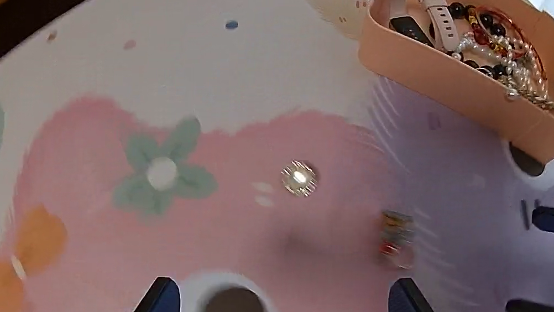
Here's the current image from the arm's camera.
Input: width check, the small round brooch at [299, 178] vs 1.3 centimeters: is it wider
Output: Yep.
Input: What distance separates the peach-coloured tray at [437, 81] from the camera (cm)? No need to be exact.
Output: About 21 centimeters.
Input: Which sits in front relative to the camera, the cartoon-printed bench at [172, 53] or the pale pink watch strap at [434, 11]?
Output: The pale pink watch strap.
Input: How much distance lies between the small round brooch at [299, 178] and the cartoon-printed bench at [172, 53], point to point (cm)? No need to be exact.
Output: About 15 centimeters.
